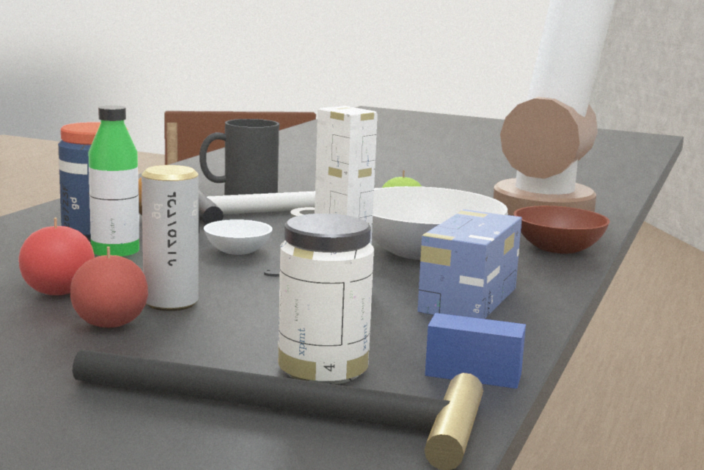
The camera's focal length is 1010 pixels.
Tell me if the can at pixel (171, 236) is beyond 50 inches from the camera. Reply YES or NO. NO
Distance from camera to the mug at pixel (246, 156): does it exceed 40 inches? Reply YES or NO. YES
Between the box at pixel (468, 264) and the bottle at pixel (114, 186), how much farther out is the latter? 6.1 inches
